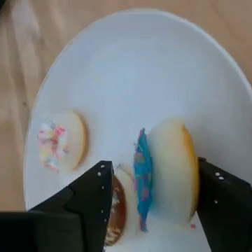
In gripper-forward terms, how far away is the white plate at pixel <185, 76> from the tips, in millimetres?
24 millimetres ahead.
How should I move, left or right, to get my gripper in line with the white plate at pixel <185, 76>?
Right, judging by the image.
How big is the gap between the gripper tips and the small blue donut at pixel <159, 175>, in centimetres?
That's about 1.0 centimetres.
